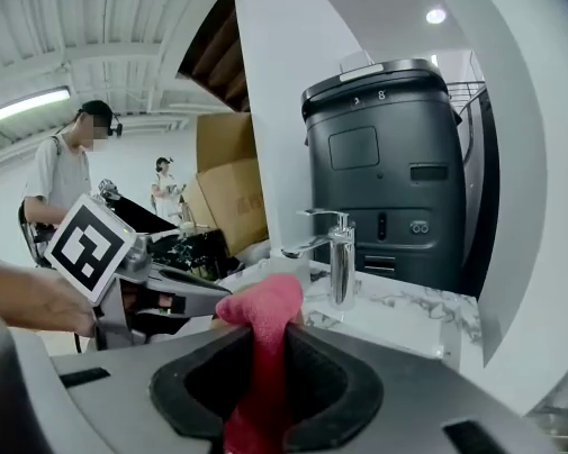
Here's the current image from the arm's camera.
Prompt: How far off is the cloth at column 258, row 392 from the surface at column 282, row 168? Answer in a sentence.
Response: From the surface at column 282, row 168 to the cloth at column 258, row 392 it is 81.2 centimetres.

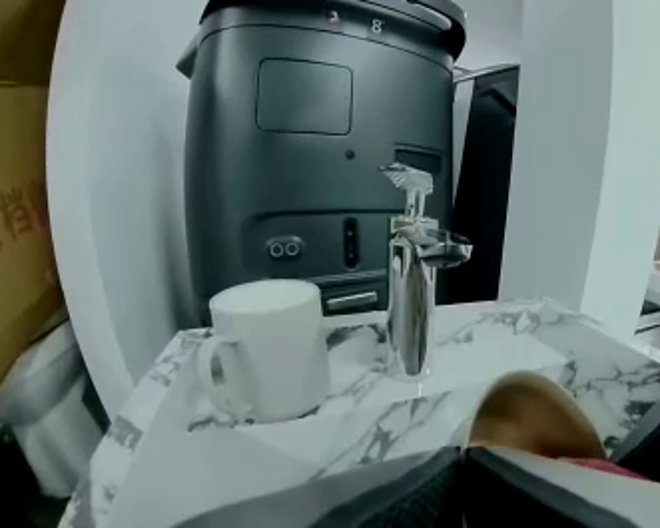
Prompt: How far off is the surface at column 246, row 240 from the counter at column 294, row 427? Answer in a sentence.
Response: From the counter at column 294, row 427 to the surface at column 246, row 240 it is 37.0 centimetres.

